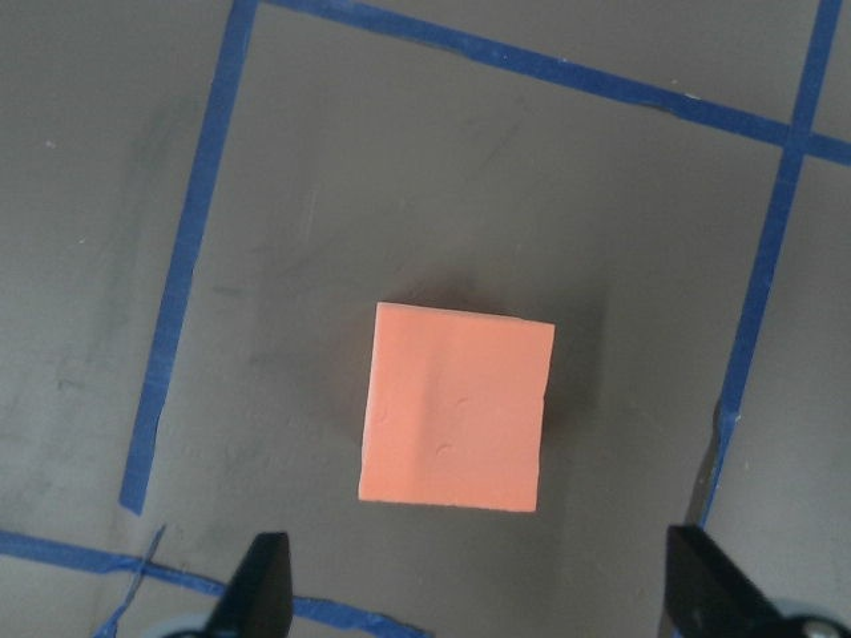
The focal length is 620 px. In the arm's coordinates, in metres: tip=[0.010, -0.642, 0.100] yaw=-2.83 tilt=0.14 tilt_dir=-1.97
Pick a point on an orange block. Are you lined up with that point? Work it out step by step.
Orange block: pixel (459, 378)
Where the gripper would land: (455, 499)
Offset right in the picture ≈ 0.002 m
Offset up in the picture ≈ 0.039 m
Picture right, in the arm's axes = (cos(yaw), sin(yaw)) = (cos(-2.83), sin(-2.83)) = (-0.952, -0.307)
Picture up, in the arm's axes = (-sin(yaw), cos(yaw)) = (0.307, -0.952)
Move = offset right · picture right + offset up · picture up = 0.002 · (-0.952, -0.307) + 0.039 · (0.307, -0.952) = (0.010, -0.038) m
New position = tip + move = (0.010, -0.642) + (0.010, -0.038) = (0.020, -0.680) m
Length of the move = √(0.010² + (-0.038)²) = 0.039 m
Lined up (within 0.02 m)? 0.039 ≥ 0.02, so no
